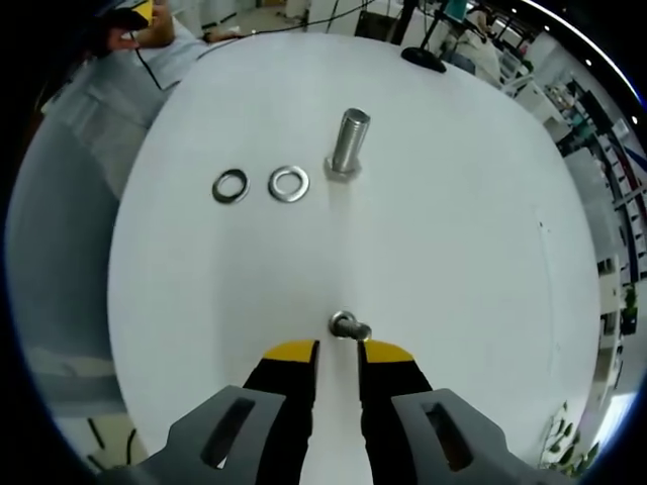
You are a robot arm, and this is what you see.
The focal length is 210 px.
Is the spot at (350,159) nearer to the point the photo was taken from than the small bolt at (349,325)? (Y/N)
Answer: N
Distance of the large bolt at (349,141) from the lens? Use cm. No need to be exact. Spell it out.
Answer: Fourteen centimetres
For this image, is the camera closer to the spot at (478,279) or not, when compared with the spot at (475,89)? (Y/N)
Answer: Y
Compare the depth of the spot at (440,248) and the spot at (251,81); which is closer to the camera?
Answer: The spot at (440,248)
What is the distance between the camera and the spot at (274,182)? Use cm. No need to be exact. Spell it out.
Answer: Seventeen centimetres
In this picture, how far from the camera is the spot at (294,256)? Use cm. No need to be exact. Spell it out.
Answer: Sixteen centimetres
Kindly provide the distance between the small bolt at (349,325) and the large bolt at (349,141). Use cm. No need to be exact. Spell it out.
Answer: Thirteen centimetres
